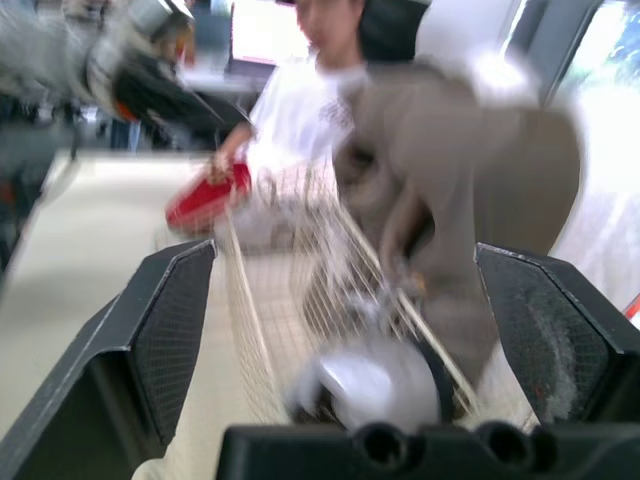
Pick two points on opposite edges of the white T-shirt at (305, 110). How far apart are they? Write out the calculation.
True span ≈ 23.0 cm
Endpoints: (296, 162), (315, 59)
Span in the image = sqrt((315 - 296)^2 + (162 - 59)^2) = 105 px
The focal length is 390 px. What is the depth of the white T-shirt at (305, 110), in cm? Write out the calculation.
Depth = focal length * true span / span in the image = 390 * 23.0 / 105 = 85.4 cm
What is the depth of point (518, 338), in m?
0.083
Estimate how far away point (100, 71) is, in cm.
32.0
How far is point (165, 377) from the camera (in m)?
0.069
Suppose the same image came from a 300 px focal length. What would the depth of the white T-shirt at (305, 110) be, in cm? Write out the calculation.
Depth = focal length * true span / span in the image = 300 * 23.0 / 105 = 65.7 cm
